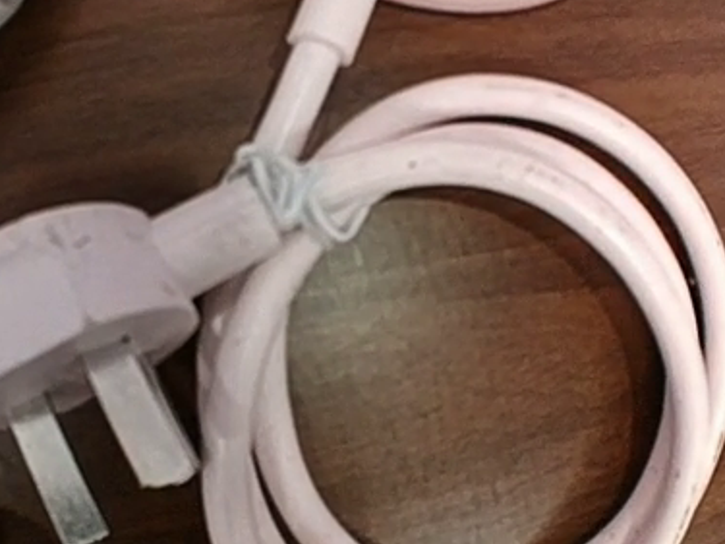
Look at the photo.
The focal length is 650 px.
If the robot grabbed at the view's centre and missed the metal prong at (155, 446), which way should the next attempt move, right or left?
Left.

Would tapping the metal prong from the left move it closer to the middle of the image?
Yes.

